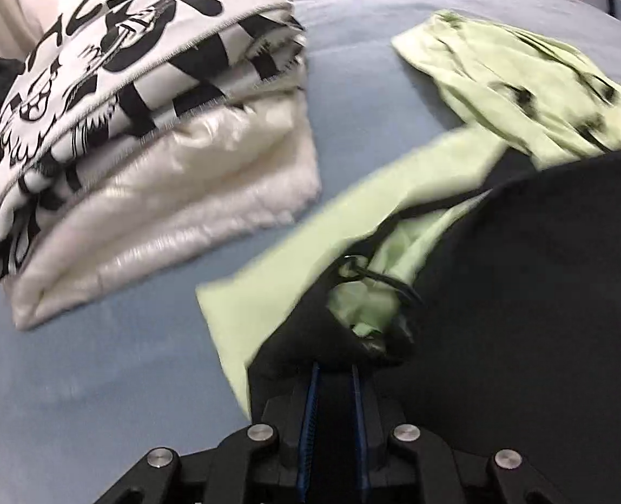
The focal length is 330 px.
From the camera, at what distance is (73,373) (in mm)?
177

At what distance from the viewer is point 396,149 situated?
223mm

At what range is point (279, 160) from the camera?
7.82 inches

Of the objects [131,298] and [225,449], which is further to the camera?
[131,298]

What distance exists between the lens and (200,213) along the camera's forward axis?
0.630ft

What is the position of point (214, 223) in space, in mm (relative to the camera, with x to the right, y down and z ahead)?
(-58, -17, 196)

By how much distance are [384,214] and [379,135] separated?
0.093 metres

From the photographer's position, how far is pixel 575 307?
0.116 meters

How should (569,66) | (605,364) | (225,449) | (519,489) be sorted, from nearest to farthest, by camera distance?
(519,489)
(225,449)
(605,364)
(569,66)

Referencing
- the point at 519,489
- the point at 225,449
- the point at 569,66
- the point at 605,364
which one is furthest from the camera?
the point at 569,66

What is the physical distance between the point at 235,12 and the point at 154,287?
0.170 metres

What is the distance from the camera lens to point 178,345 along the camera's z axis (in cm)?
17.2

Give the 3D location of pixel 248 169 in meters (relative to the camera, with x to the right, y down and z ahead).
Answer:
(-0.037, -0.049, 0.193)

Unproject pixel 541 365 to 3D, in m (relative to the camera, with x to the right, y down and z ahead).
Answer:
(0.094, 0.045, 0.106)

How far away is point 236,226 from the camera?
0.199 m

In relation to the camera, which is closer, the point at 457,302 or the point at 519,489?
the point at 519,489

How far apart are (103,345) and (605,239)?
1.015ft

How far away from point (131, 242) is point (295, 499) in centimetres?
18.4

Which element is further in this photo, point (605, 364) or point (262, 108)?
point (262, 108)

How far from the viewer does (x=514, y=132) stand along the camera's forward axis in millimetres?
185

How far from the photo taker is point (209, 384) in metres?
0.155

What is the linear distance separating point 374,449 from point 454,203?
13.8 cm

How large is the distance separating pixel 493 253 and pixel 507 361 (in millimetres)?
51
